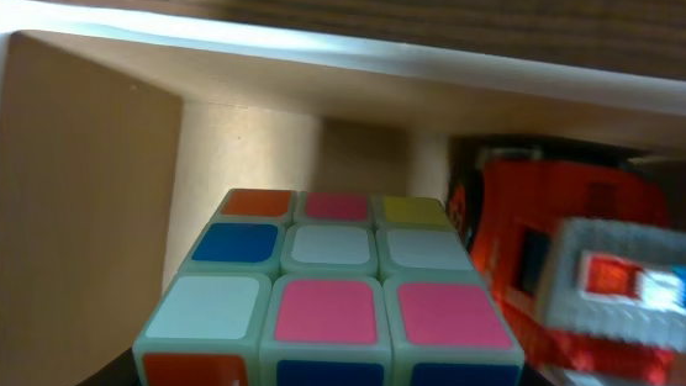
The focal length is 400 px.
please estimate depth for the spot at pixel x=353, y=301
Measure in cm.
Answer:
6.8
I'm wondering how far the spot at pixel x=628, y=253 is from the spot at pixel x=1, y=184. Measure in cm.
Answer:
14.2
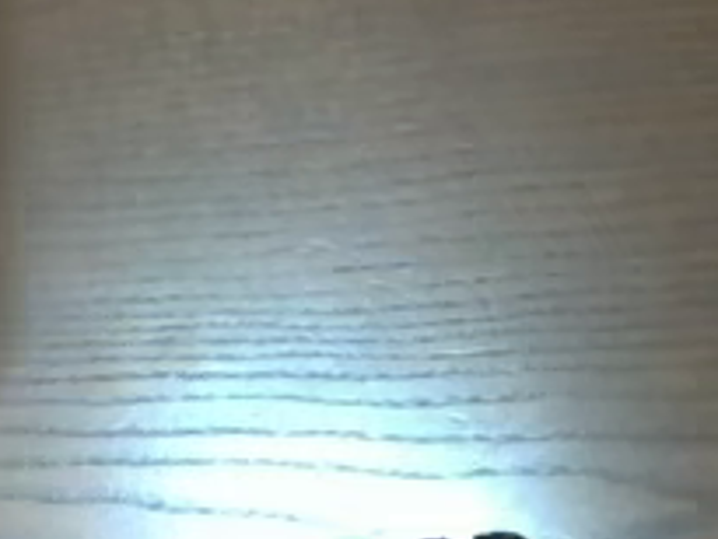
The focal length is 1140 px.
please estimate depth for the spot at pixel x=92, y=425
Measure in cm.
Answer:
31.1
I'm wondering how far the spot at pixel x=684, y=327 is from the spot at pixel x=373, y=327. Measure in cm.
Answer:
7.9
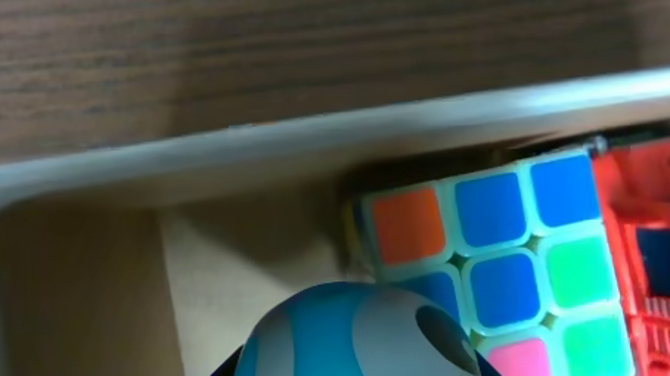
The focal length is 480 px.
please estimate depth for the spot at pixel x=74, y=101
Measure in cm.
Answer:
15.6
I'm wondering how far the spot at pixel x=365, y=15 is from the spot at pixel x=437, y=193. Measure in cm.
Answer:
8.6
